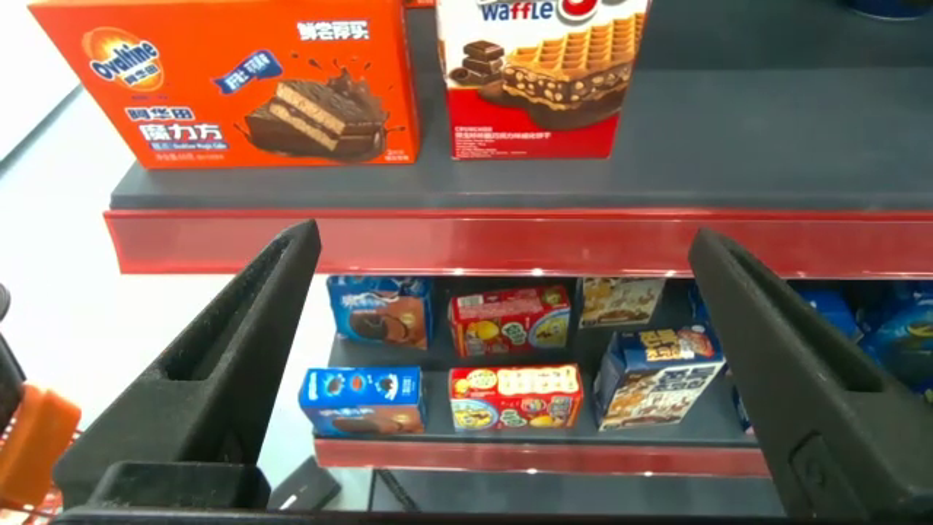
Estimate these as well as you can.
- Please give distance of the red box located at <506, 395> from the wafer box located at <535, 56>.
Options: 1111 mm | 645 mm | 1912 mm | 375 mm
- 375 mm
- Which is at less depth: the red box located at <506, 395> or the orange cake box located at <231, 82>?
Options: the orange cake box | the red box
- the orange cake box
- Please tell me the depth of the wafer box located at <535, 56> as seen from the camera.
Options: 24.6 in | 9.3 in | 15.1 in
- 9.3 in
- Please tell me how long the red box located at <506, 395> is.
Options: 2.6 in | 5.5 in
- 5.5 in
